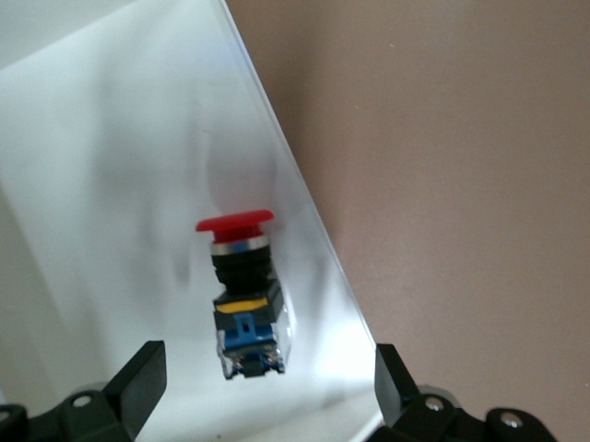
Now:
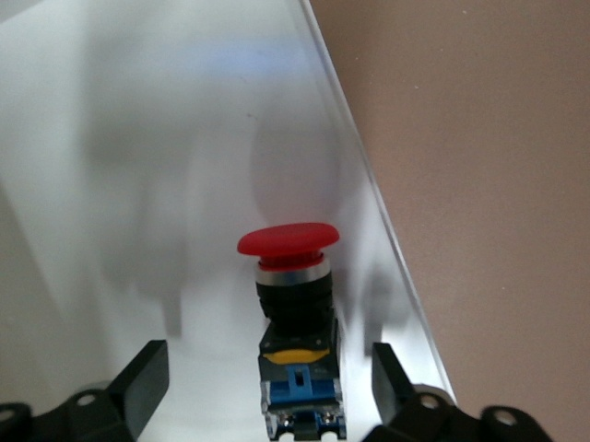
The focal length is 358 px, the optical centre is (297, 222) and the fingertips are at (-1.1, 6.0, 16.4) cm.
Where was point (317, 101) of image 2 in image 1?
[256, 119]
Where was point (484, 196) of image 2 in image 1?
[420, 195]
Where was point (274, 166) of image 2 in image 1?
[224, 169]
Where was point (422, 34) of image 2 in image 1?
[359, 64]
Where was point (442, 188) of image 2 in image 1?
[382, 189]
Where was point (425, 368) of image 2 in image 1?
[354, 327]
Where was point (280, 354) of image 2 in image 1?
[228, 305]
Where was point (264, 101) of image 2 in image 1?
[215, 120]
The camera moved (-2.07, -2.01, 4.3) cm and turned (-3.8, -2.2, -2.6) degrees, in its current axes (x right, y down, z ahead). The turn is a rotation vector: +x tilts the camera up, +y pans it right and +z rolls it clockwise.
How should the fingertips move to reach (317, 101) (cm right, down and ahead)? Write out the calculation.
In image 1: (256, 119)
Lens distortion: small
Without the rotation = (256, 119) rotated by (3.8, 2.2, 2.6) degrees = (274, 92)
Parallax in x = 274 - 317 = -43 px
Pixels from centre = 274 - 297 = -23 px
Depth = (focal length × move right - pixels from centre × move ahead) / parallax = (358 × (-2.07) - (-23) × 4.3) / (-43) = (-741.06 - (-98.9)) / (-43) = -642.16 / (-43) = 14.9 cm
Right of the camera = (x - centre x) × depth / focal length = (317 - 297) × 14.9 / 358 = 0.8 cm
Down from the camera = (y - centre y) × depth / focal length = (101 - 222) × 14.9 / 358 = -5.0 cm
Offset = (right, down, depth) - fingertips = (0.8, -5.0, 14.9) - (-1.1, 6.0, 16.4) = (1.9, -11.0, -1.5) cm
If I closed now, would that point be between the fingertips? no
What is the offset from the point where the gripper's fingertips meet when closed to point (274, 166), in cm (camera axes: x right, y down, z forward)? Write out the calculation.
In image 1: (224, 169)
Lens distortion: small
Without the rotation = (224, 169) rotated by (3.8, 2.2, 2.6) degrees = (240, 142)
Parallax in x = 240 - 274 = -34 px
Pixels from centre = 240 - 297 = -57 px
Depth = (focal length × move right - pixels from centre × move ahead) / parallax = (358 × (-2.07) - (-57) × 4.3) / (-34) = (-741.06 - (-245.1)) / (-34) = -495.96 / (-34) = 14.6 cm
Right of the camera = (x - centre x) × depth / focal length = (274 - 297) × 14.6 / 358 = -0.9 cm
Down from the camera = (y - centre y) × depth / focal length = (166 - 222) × 14.6 / 358 = -2.3 cm
Offset = (right, down, depth) - fingertips = (-0.9, -2.3, 14.6) - (-1.1, 6.0, 16.4) = (0.2, -8.3, -1.8) cm
If I closed now, would that point be between the fingertips? no
